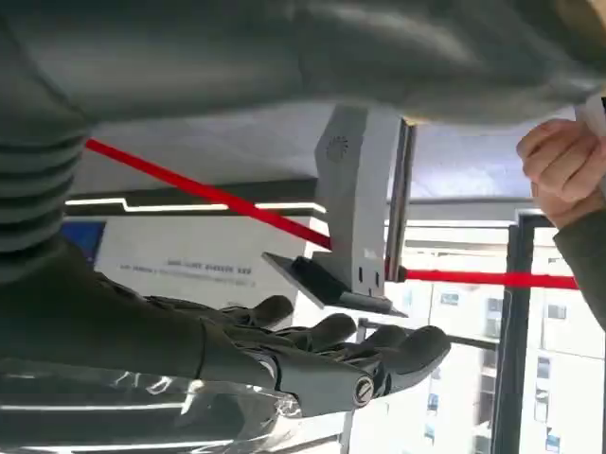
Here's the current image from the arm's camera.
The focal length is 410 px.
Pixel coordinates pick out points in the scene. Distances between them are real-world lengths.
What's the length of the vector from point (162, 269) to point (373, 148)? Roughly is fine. 3.6 m.
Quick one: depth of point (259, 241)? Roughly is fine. 3.7 m.
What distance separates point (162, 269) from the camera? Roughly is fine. 4.5 m.
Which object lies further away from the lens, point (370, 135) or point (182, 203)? Point (182, 203).
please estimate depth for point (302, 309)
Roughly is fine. 3.3 m.
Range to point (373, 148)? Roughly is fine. 1.4 m.
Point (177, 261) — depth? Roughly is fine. 4.4 m.
